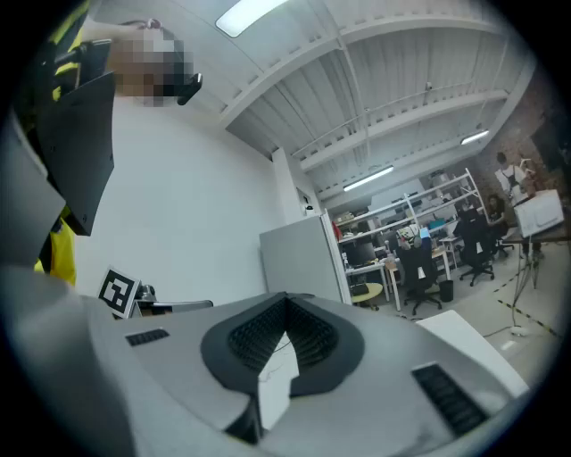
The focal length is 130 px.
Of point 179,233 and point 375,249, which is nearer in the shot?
point 179,233

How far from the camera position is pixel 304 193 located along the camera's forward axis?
197.6cm

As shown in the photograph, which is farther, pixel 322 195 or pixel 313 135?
pixel 322 195

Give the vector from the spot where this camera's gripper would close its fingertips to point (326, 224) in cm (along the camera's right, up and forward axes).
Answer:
(26.4, 6.3, 74.2)

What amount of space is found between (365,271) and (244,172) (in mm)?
2721

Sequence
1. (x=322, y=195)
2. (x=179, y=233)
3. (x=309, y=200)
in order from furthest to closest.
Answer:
1. (x=322, y=195)
2. (x=309, y=200)
3. (x=179, y=233)

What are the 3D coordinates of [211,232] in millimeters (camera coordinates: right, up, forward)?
(-496, -43, 833)

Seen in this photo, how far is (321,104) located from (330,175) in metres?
1.823

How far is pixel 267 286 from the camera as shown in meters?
1.070

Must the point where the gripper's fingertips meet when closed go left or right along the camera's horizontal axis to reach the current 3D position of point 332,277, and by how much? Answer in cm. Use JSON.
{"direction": "right", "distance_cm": 29.3}

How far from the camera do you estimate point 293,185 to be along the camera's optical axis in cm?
172.9

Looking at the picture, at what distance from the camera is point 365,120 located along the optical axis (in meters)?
1.399

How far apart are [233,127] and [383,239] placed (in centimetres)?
319.8

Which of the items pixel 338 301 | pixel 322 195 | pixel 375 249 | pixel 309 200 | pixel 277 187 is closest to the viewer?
pixel 338 301

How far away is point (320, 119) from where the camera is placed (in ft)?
5.157

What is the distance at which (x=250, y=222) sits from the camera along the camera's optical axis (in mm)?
1169

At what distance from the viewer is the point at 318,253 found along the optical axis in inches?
33.16

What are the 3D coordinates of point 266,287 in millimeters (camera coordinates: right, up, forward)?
(-166, -515, 1057)

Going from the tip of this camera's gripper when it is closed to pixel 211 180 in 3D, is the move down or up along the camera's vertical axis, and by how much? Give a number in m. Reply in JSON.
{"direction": "up", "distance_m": 0.410}

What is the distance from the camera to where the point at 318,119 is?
1567 mm

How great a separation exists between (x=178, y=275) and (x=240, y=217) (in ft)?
2.107

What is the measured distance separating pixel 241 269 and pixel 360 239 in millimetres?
3516

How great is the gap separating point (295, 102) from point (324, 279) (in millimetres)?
1908

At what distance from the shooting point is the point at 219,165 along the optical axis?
1071 mm

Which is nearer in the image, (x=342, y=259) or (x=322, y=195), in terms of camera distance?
(x=342, y=259)

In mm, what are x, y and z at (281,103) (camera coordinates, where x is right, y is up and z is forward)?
(-57, 1468, 1277)

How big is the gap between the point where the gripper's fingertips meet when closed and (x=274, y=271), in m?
0.890
